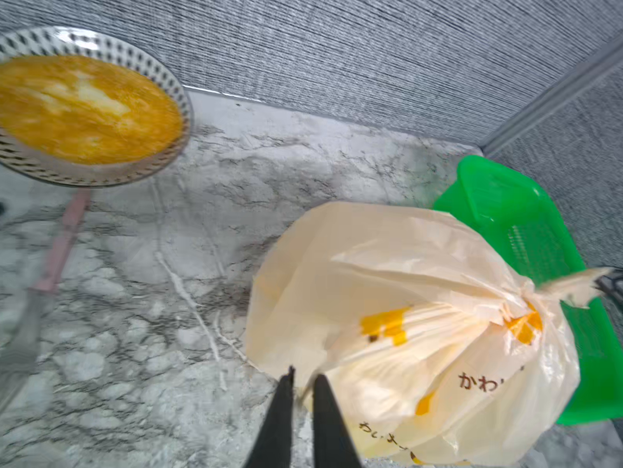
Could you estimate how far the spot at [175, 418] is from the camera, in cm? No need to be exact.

23

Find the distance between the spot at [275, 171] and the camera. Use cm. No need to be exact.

39

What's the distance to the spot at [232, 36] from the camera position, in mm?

364

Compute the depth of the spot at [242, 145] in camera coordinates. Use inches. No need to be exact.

15

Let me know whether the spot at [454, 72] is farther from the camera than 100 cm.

No.

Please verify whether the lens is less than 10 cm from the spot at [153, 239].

No.

